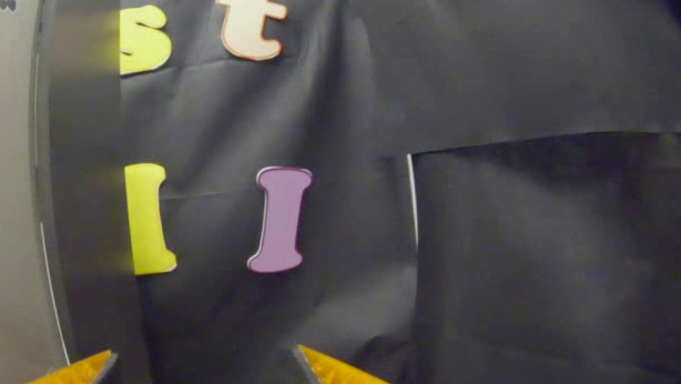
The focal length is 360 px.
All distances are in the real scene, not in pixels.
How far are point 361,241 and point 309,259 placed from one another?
0.154m

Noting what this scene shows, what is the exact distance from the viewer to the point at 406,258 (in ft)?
3.356

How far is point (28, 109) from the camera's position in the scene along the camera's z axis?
244 mm

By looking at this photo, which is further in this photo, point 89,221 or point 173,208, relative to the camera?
point 173,208

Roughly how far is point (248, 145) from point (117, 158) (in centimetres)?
39.4

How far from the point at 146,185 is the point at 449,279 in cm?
75.8

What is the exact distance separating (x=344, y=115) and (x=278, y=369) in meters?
0.836

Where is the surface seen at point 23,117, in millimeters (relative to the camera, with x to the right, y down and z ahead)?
(-293, -95, 236)

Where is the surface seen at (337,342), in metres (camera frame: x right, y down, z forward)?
(0.022, 0.487, 0.967)

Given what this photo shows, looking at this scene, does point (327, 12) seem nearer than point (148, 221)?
No

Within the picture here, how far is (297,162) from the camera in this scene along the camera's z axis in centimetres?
93.0

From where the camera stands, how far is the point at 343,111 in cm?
97.8

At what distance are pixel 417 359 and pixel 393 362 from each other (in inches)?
6.94

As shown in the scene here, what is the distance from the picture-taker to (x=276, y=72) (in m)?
0.918

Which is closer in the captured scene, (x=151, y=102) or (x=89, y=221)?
(x=89, y=221)

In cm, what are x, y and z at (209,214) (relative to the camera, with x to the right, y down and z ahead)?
(-32.2, 6.3, 83.2)

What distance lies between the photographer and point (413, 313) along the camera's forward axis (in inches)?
39.81

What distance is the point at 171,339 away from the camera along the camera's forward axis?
78.2 cm

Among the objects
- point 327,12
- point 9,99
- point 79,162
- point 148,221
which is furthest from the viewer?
point 327,12

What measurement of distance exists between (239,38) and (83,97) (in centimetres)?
61.5

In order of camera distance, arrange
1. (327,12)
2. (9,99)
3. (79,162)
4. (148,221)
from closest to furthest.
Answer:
(9,99)
(79,162)
(148,221)
(327,12)

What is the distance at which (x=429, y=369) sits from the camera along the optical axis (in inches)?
30.91

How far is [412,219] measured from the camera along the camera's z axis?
1025 millimetres
